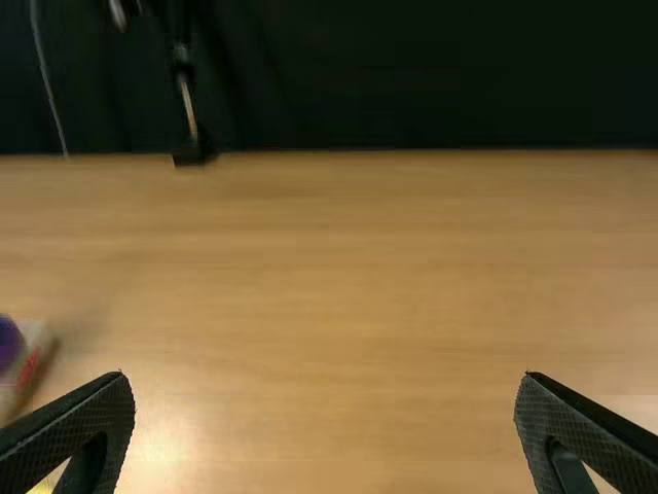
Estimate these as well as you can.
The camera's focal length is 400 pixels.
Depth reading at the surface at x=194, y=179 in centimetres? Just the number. 56.5
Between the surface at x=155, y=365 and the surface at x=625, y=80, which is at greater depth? surface at x=625, y=80
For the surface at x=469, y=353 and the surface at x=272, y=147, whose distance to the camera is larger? surface at x=272, y=147
